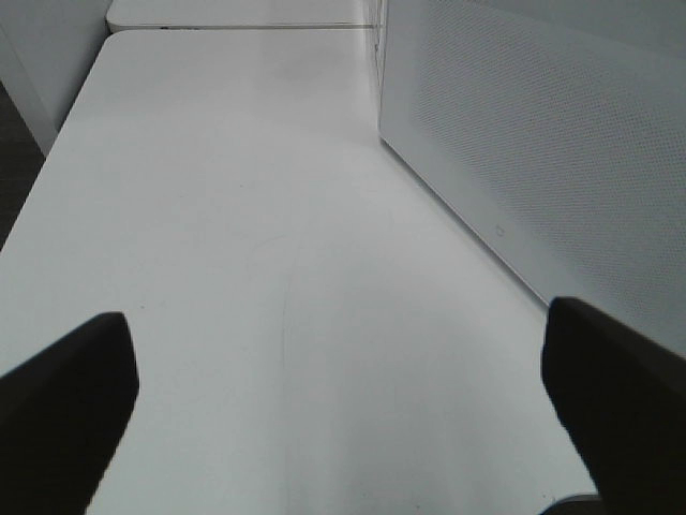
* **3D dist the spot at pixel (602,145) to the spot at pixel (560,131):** 31 millimetres
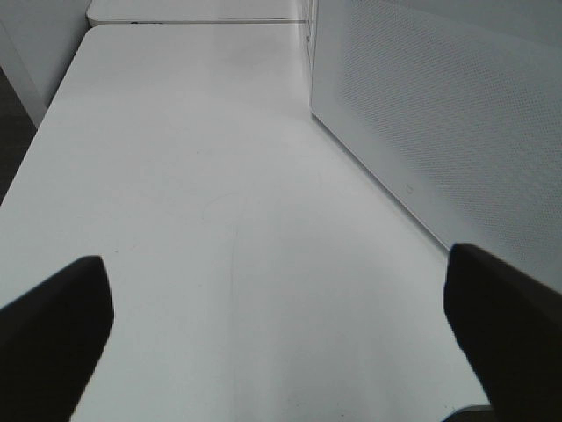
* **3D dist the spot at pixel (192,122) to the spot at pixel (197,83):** 82 millimetres
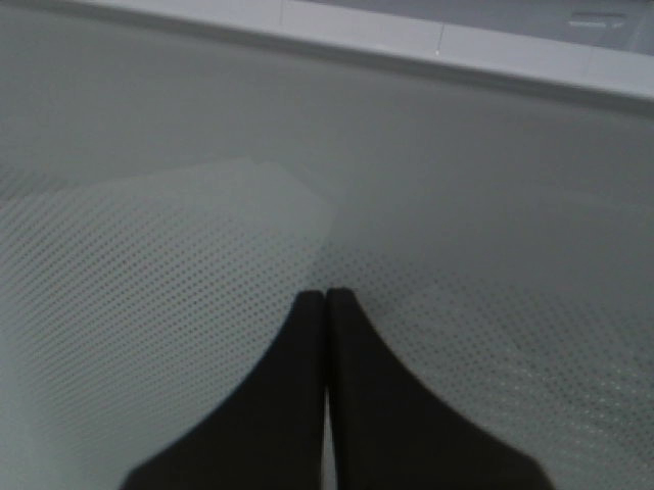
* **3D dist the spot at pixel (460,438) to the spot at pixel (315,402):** 22 millimetres
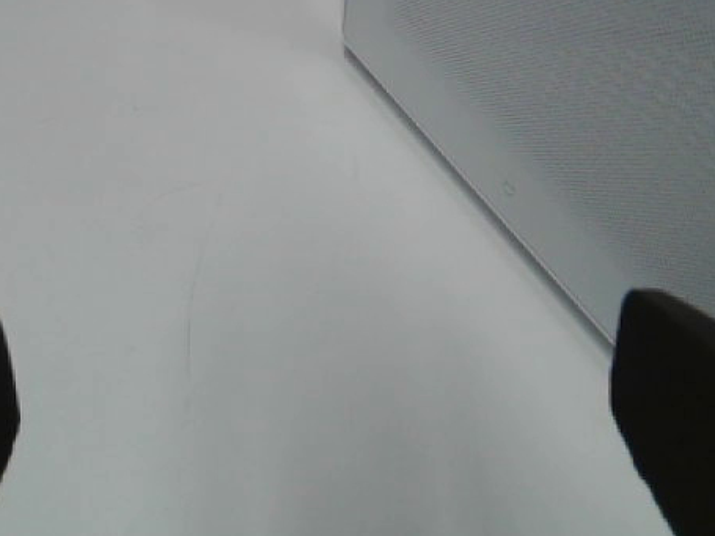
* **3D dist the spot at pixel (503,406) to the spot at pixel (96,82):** 323 millimetres
